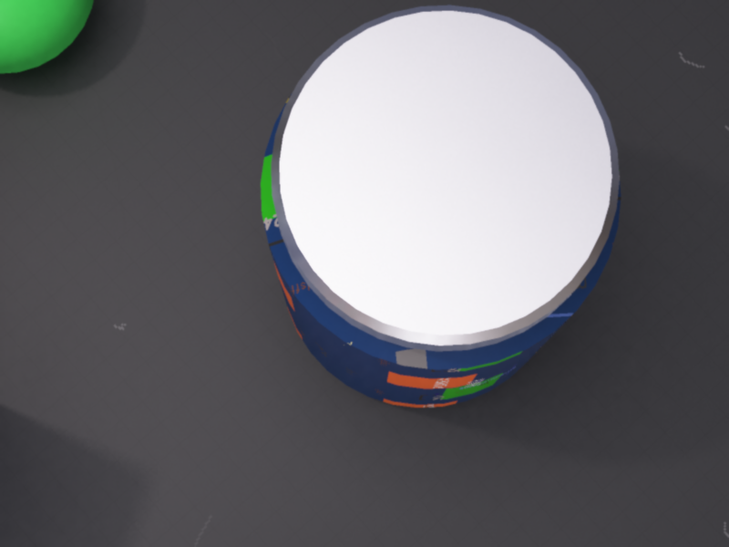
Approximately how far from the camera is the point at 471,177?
1.119 ft

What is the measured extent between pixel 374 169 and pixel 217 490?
0.152 meters

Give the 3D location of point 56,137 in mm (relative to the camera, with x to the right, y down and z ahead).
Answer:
(-93, -41, 476)

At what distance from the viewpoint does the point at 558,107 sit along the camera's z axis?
0.344 metres

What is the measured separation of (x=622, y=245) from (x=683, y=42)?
0.219ft

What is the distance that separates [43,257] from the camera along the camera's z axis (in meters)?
0.470

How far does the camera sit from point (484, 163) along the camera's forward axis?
34.2cm

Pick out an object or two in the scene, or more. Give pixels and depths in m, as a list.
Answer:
- jar [438, 201]: 0.340 m

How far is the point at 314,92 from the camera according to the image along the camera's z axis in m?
0.344

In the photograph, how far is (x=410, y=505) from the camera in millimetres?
458

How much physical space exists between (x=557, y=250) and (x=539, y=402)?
0.132 m

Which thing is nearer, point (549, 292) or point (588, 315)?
point (549, 292)

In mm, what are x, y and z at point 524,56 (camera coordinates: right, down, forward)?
(35, -48, 346)

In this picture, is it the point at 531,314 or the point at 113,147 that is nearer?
the point at 531,314

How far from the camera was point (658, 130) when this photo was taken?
0.477 m

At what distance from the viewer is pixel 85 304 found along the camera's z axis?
467 millimetres

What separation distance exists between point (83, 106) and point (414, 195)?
17.1 cm
